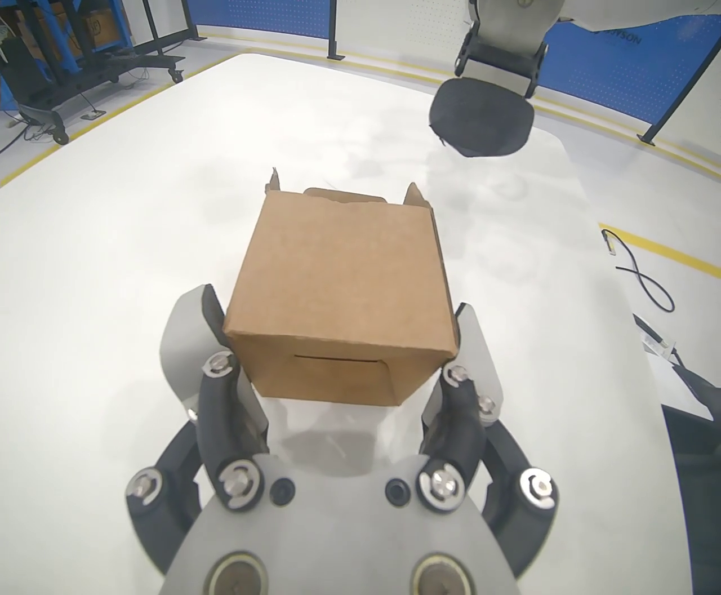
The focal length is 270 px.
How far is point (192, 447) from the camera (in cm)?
7.6
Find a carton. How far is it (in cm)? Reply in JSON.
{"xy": [343, 293], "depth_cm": 10.1}
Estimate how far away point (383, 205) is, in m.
0.135
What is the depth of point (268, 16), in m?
2.294
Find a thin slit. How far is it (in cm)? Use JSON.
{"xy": [338, 359], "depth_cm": 10.3}
